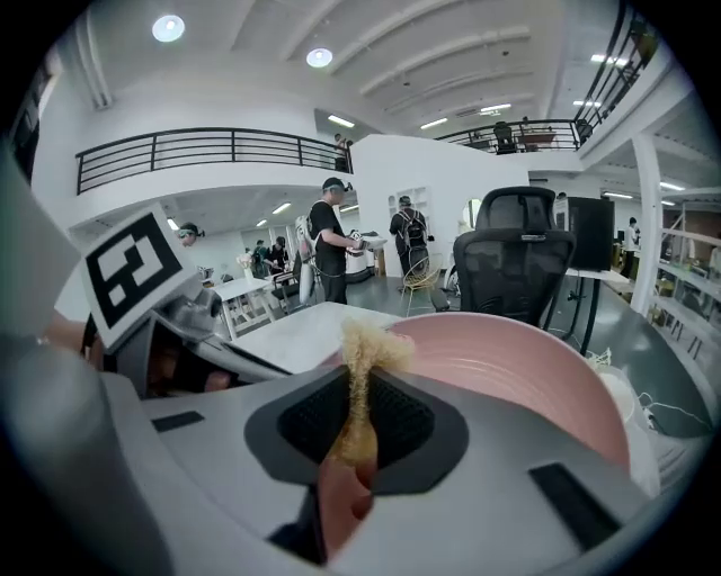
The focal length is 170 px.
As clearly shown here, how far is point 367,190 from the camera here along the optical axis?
3805 millimetres

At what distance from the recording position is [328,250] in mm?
1369

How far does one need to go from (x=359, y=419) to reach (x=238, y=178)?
12.177 feet

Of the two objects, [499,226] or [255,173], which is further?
[255,173]

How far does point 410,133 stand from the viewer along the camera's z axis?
13.872 feet

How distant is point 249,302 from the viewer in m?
2.242

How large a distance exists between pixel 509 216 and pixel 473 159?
10.573ft

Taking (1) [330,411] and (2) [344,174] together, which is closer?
(1) [330,411]

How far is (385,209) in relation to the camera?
3654mm

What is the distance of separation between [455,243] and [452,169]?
10.525 feet

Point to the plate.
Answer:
[517, 366]

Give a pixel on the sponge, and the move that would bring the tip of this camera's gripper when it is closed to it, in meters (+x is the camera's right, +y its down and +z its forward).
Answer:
[362,359], offset (0.008, -0.005, -0.005)

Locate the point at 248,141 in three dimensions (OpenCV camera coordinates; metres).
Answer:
(-2.162, -2.776, 2.337)

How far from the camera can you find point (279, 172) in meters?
2.865

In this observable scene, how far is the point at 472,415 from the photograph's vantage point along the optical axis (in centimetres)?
4.7

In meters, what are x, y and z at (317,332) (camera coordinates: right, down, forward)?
(-0.157, 0.178, 0.599)

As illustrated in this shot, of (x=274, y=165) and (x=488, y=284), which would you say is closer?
(x=488, y=284)

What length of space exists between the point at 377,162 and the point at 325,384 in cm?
443.2

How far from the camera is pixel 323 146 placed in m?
3.587
